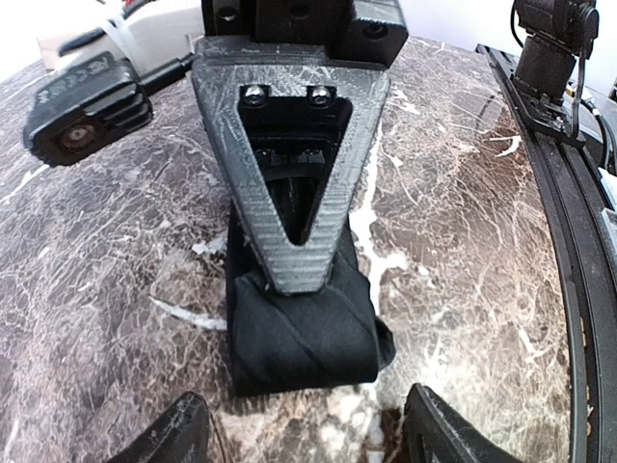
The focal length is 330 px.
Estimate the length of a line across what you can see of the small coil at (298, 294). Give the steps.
True span ≈ 4.7 cm
Opposite edges: (225, 302), (369, 287)
Span in pixels = √((369 - 225)² + (302 - 287)²) = 145 px
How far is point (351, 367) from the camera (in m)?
0.090
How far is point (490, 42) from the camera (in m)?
0.442
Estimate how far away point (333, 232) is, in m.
0.100
